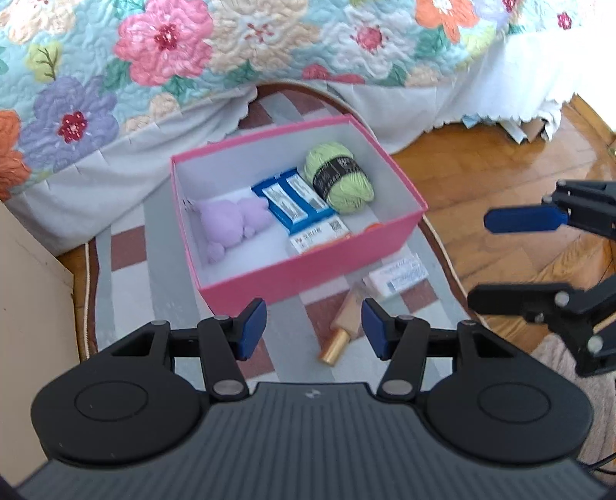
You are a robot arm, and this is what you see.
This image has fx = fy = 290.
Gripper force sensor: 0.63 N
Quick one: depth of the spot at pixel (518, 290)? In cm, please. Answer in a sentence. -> The spot at pixel (518, 290) sits about 11.2 cm away.
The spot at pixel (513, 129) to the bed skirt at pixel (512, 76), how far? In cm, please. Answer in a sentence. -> That's roughly 25.6 cm.
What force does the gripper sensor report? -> The gripper force sensor reports 0.63 N.
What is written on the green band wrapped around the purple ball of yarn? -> The yarn is green, with a dark band.
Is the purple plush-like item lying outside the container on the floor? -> No, it is inside the container.
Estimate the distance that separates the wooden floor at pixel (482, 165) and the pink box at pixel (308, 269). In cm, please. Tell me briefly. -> Best guess: 51.8 cm.
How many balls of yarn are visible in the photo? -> There is one ball of yarn visible.
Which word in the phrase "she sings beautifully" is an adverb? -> The adverb in that phrase is "beautifully".
